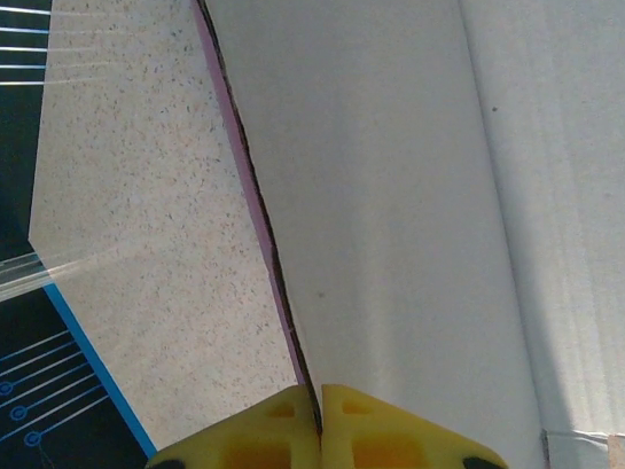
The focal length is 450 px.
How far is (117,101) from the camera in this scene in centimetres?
35.5

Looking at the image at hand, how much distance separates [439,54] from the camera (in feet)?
0.511

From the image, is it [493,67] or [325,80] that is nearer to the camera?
[325,80]

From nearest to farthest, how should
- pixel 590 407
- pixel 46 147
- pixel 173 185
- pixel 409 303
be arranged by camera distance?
pixel 409 303, pixel 590 407, pixel 173 185, pixel 46 147

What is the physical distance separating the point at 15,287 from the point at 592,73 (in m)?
0.692

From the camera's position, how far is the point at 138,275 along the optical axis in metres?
0.422

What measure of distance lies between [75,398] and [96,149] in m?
0.367

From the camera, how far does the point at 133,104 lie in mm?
341

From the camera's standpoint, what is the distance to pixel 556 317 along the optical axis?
0.607 ft

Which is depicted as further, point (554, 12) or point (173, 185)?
point (173, 185)

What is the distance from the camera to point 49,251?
0.560 metres

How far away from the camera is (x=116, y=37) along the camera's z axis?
330 mm

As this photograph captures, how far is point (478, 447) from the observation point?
2.57 inches

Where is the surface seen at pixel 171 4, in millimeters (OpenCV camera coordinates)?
(-88, -144, 281)

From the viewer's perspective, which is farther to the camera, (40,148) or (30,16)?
(40,148)

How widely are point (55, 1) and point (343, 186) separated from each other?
0.382 meters

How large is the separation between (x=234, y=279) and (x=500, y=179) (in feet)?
0.662

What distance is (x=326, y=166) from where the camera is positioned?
4.30 inches

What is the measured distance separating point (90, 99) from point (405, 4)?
327 millimetres

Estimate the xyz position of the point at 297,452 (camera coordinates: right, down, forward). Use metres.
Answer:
(-0.002, 0.032, 0.066)

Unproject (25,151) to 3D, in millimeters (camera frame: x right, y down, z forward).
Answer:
(-308, -89, 483)

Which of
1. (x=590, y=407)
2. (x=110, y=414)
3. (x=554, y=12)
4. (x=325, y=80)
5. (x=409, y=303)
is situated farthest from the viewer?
(x=110, y=414)

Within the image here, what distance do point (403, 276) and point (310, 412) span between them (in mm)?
62
